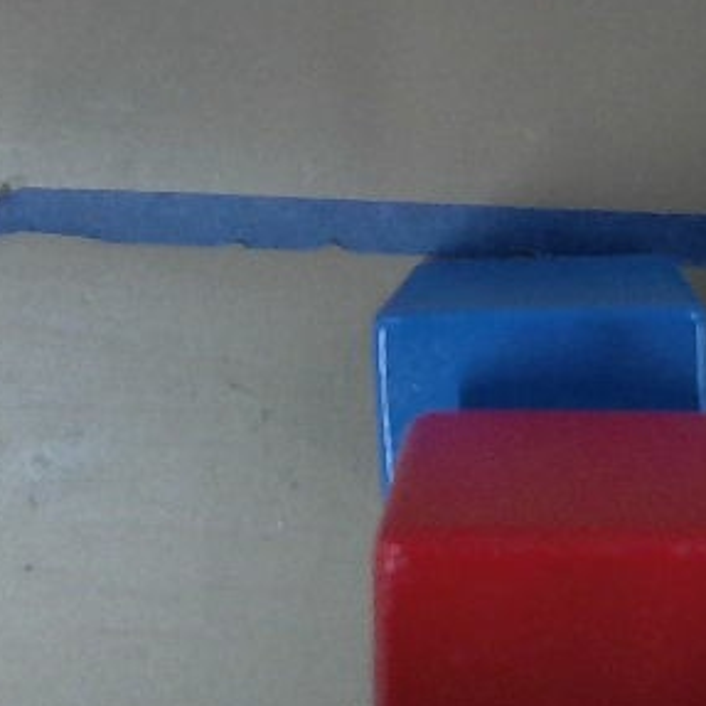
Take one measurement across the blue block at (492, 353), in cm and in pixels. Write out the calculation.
Physical size ~ 4.9 cm
Edge pixels: (378, 382), (698, 303)
Apparent size = sqrt((698 - 378)**2 + (382 - 303)**2) = 330 px
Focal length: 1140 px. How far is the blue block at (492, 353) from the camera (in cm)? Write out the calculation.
Distance from the camera = focal length * physical size / apparent size = 1140 * 4.9 / 330 = 16.9 cm
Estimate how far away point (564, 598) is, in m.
0.115
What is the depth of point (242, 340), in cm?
21.9
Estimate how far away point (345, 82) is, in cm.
20.7
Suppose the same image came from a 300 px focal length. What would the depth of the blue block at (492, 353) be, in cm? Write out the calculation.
Distance from the camera = focal length * physical size / apparent size = 300 * 4.9 / 330 = 4.5 cm
